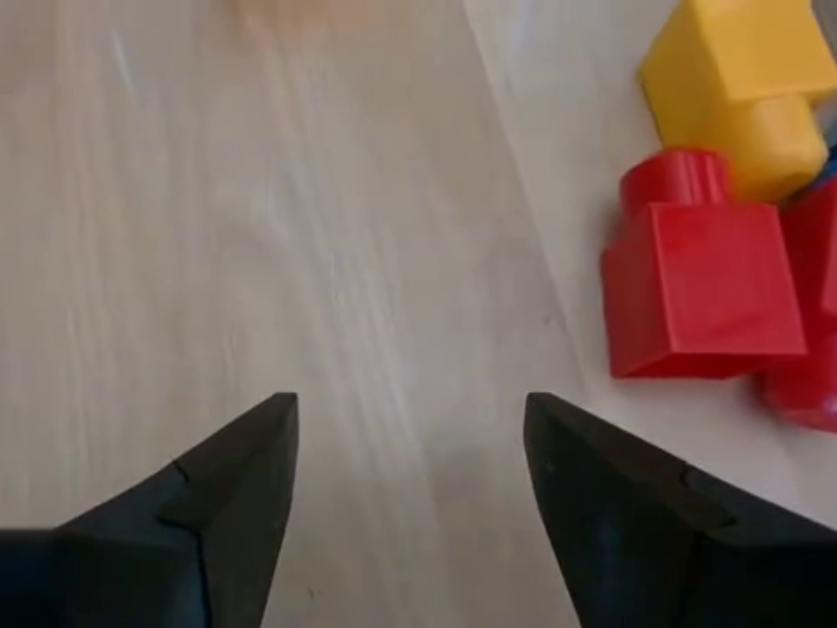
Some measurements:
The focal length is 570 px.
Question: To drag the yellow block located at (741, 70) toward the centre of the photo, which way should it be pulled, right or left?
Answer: left

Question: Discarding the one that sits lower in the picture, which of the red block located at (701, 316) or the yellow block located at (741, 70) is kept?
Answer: the yellow block

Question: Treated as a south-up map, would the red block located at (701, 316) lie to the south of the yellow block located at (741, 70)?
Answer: no

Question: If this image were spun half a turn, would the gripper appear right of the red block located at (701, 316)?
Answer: yes

